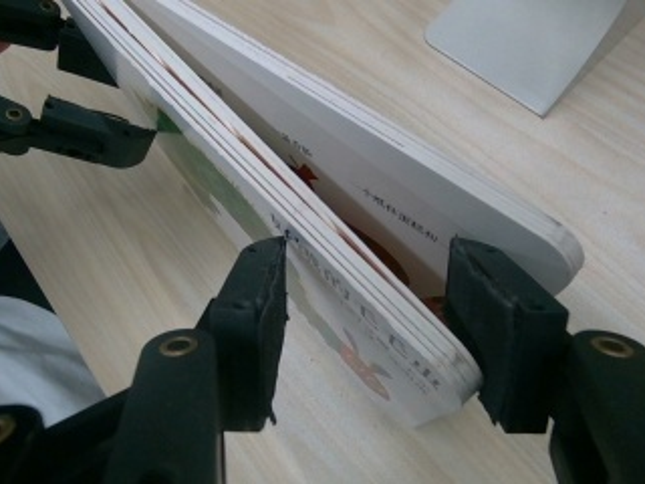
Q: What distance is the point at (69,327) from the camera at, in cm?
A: 25.2 centimetres
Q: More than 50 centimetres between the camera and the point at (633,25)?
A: No
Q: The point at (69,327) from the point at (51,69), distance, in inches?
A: 7.5 inches
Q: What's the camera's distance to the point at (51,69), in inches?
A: 12.4 inches
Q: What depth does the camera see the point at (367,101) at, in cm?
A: 24.4 centimetres
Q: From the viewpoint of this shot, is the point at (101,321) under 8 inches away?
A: No
